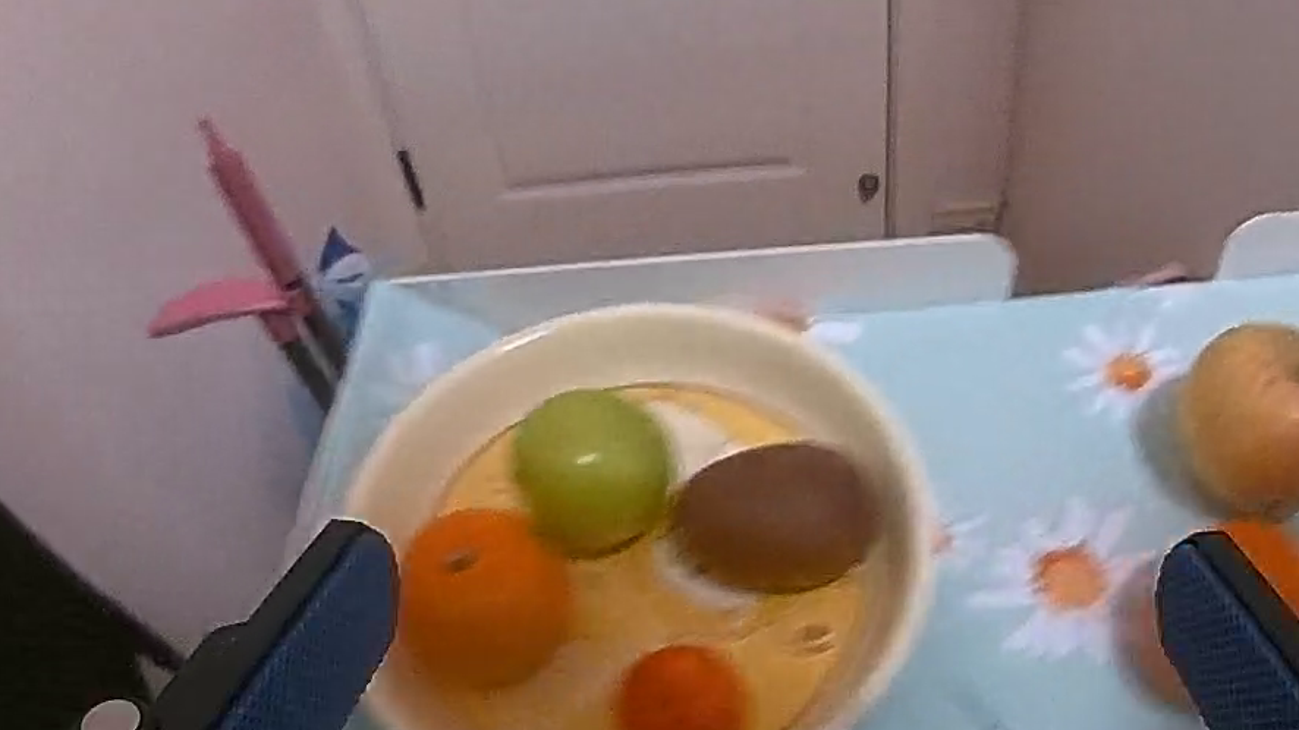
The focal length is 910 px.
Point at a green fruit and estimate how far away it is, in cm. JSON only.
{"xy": [588, 452], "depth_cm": 27.8}
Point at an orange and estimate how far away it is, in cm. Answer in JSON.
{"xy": [483, 591], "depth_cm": 24.4}
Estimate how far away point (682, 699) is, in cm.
22.8
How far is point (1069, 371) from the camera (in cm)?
35.7
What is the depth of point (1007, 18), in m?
1.23
